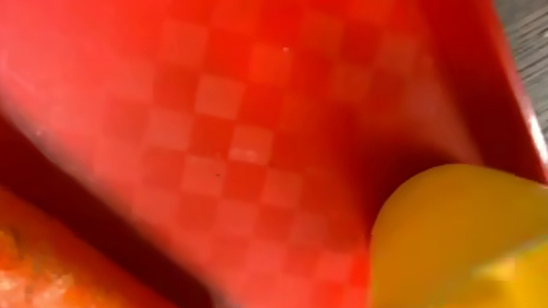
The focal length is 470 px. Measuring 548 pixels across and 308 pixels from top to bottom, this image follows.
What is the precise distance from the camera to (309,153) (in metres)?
0.149

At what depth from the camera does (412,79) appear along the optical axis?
0.145 meters

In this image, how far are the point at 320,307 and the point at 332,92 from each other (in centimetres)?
7.7

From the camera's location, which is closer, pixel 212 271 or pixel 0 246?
pixel 0 246

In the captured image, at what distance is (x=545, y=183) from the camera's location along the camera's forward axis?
0.472 ft

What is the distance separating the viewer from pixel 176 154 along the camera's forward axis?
144mm

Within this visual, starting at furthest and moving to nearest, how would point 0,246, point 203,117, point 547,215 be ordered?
point 203,117 → point 0,246 → point 547,215

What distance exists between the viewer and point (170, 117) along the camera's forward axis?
0.463ft

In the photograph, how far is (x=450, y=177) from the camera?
5.46 inches

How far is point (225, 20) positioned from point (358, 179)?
0.064 meters

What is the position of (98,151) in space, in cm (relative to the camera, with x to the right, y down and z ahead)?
(-5.0, 0.0, 14.2)

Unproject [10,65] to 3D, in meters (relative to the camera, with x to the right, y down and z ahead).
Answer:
(-0.069, -0.023, 0.133)

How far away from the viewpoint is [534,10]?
14.5cm

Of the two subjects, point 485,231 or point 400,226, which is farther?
point 400,226

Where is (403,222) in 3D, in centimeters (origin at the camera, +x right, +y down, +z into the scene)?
(3.7, 1.9, 12.9)

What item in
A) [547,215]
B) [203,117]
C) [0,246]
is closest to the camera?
[547,215]

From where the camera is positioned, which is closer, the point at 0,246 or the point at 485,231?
the point at 485,231

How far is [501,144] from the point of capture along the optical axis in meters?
0.148

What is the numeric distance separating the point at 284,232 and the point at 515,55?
98 millimetres

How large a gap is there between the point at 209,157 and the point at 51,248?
0.159ft

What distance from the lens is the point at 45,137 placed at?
139mm

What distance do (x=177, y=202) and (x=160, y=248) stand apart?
0.017 metres

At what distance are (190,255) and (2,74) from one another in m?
0.073
